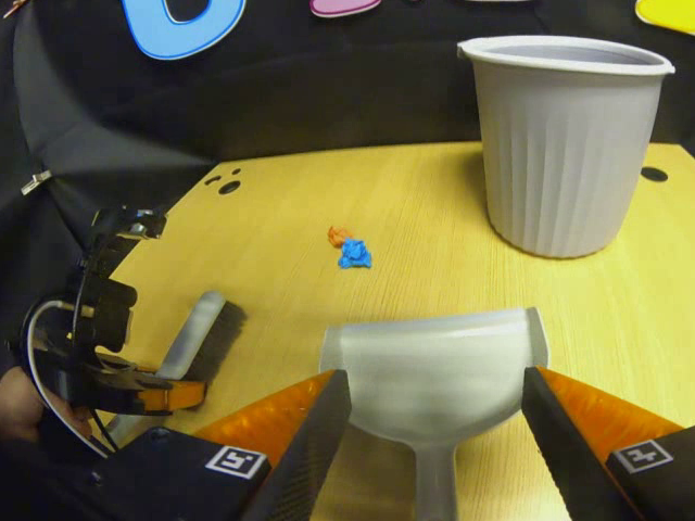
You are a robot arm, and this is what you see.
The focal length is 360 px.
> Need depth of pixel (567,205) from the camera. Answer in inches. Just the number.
11.1
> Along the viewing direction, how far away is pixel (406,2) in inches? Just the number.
14.6
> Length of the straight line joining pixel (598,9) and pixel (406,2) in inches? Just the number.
11.8
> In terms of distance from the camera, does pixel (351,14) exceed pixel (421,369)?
Yes
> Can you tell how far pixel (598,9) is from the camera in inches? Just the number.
10.7
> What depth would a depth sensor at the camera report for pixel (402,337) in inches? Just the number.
12.6
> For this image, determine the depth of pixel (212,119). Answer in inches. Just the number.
25.6
